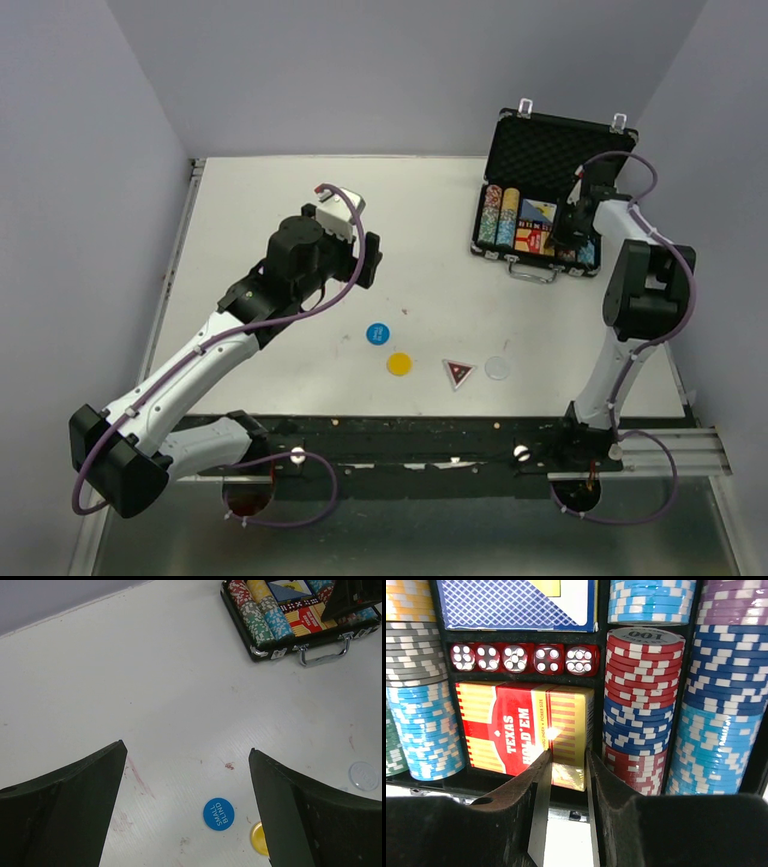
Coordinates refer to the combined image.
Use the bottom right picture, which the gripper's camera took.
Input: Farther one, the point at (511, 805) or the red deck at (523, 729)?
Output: That would be the red deck at (523, 729).
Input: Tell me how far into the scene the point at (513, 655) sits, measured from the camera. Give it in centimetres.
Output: About 13.9cm.
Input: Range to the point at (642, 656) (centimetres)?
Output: Maybe 10.9cm.
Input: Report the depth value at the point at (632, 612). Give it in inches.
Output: About 4.1in from the camera.
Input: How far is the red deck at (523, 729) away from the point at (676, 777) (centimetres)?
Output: About 9.9cm, straight-line.
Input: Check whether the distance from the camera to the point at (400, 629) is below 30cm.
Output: yes
